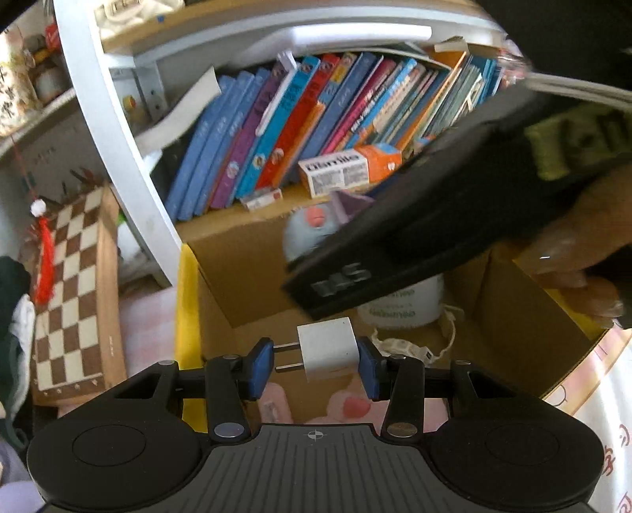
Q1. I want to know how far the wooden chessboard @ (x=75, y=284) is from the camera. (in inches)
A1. That's 10.1 inches.

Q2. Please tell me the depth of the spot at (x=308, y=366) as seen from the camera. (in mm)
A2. 131 millimeters, roughly.

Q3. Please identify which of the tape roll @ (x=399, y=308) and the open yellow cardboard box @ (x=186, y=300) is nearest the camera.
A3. The open yellow cardboard box is the nearer one.

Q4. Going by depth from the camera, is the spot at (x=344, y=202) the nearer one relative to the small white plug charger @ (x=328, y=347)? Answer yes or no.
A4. no

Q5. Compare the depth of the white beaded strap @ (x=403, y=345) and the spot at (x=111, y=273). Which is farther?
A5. It's the spot at (x=111, y=273).

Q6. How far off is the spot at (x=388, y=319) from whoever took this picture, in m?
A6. 0.231 meters or so.

